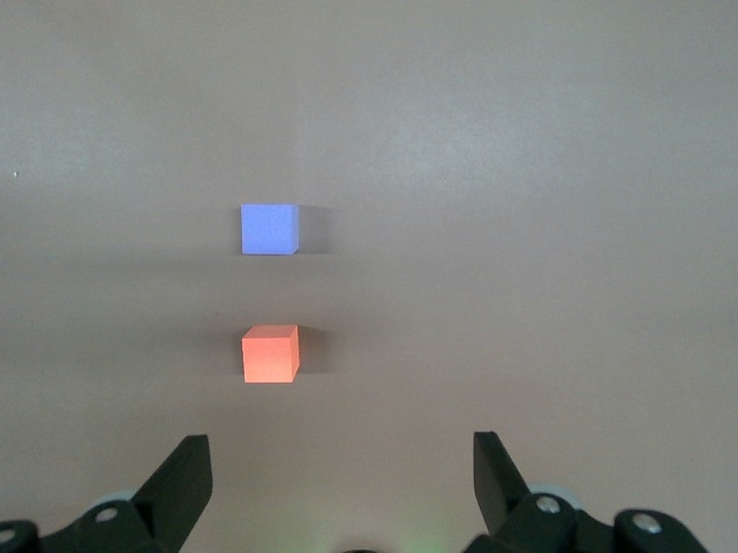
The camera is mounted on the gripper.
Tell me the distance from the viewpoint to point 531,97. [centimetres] 56.2 centimetres
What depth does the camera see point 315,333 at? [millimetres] 624 millimetres
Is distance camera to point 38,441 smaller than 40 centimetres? No
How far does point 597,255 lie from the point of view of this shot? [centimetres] 60.1 centimetres
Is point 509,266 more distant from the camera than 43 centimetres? Yes
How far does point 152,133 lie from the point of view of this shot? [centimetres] 57.2 centimetres
